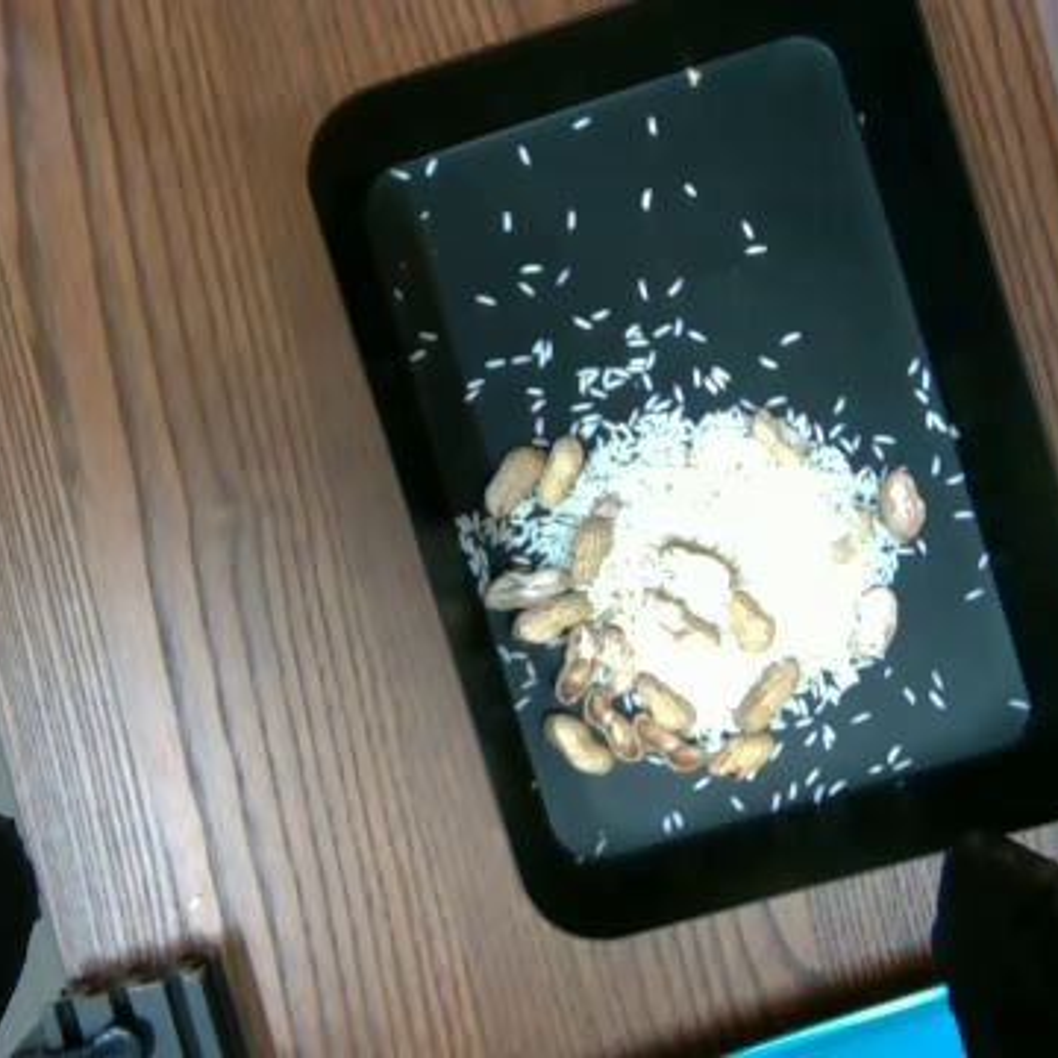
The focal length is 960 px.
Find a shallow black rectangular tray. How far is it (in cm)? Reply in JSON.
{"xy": [1044, 765], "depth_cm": 31.1}
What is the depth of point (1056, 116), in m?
0.313
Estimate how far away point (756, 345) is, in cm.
31.9
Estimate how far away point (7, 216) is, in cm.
33.8
